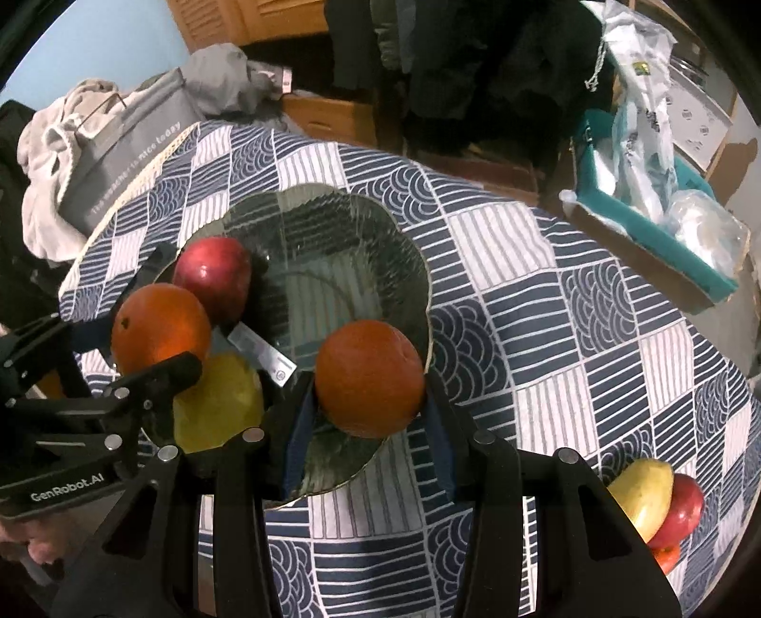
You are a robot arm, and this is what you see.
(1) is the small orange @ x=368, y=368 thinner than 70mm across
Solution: Yes
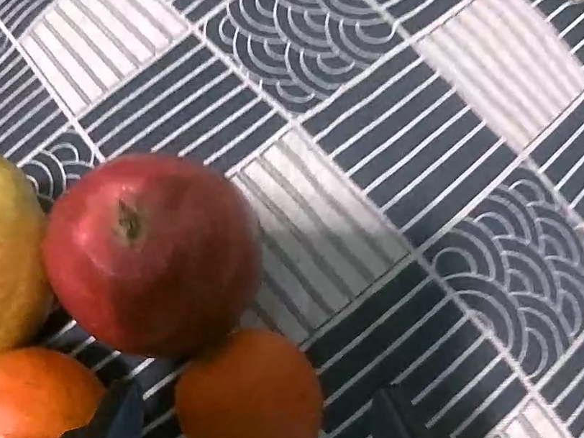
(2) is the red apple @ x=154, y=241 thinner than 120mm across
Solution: Yes
